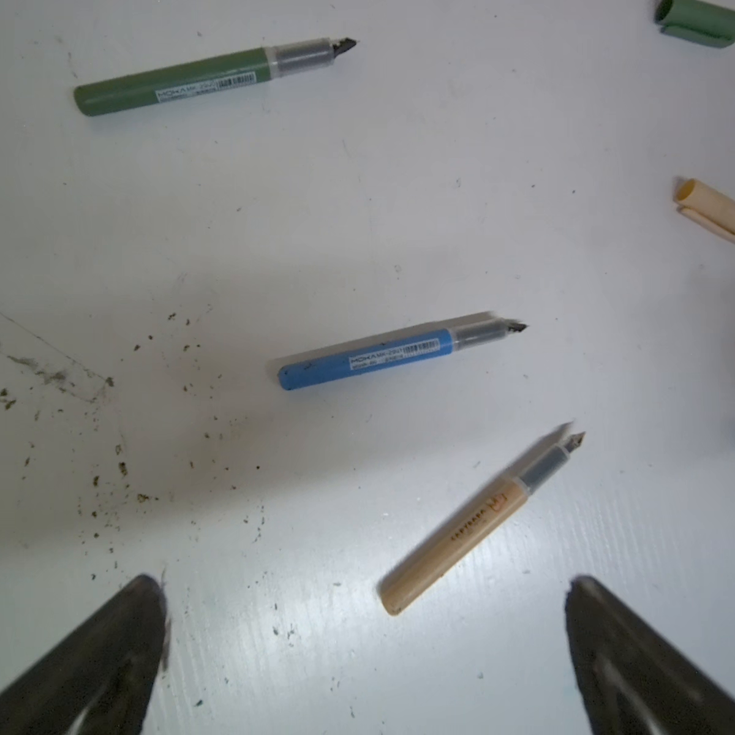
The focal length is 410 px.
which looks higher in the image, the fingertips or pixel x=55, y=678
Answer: the fingertips
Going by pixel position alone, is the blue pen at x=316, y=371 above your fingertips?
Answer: yes
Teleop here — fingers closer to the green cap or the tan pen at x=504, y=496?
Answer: the tan pen
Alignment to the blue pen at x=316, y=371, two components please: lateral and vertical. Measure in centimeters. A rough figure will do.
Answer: left: 2 cm and up: 1 cm
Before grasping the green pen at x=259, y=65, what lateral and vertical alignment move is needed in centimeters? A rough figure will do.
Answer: left: 4 cm and up: 12 cm
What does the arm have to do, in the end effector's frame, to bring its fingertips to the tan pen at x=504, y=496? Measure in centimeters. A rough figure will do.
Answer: right: 7 cm, down: 5 cm and forward: 8 cm
